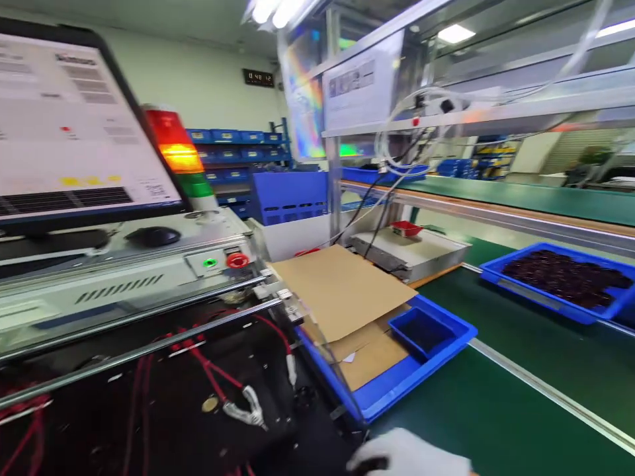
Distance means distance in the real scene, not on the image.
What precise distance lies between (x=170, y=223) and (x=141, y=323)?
486mm

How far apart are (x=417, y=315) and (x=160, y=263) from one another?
2.130 feet

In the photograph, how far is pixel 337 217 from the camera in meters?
0.99

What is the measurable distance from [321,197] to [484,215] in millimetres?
674

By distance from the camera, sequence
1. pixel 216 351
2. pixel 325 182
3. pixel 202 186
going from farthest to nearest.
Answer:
pixel 325 182, pixel 216 351, pixel 202 186

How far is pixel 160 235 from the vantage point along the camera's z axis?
0.41 metres

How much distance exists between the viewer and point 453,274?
0.95 m

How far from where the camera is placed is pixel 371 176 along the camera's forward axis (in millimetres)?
754

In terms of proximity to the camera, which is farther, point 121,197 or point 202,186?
point 202,186

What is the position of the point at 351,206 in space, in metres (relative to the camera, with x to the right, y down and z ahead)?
(0.202, -0.244, 1.206)

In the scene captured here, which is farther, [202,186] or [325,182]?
[325,182]

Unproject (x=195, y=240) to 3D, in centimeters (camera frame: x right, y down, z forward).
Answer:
(-23.2, 0.6, 42.3)

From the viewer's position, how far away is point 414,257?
0.82 metres

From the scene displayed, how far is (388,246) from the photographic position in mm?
925

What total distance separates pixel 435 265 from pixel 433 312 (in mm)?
365

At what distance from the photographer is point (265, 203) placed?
0.86 meters

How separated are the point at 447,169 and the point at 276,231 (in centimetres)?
658.5

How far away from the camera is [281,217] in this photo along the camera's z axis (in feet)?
3.08

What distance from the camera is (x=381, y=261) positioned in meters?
0.94

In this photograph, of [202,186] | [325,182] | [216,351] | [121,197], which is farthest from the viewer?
[325,182]

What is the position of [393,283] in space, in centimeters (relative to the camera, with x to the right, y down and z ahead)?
(25.8, 20.2, 67.6)

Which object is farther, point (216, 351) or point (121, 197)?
point (216, 351)

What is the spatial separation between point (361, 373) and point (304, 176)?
0.88m
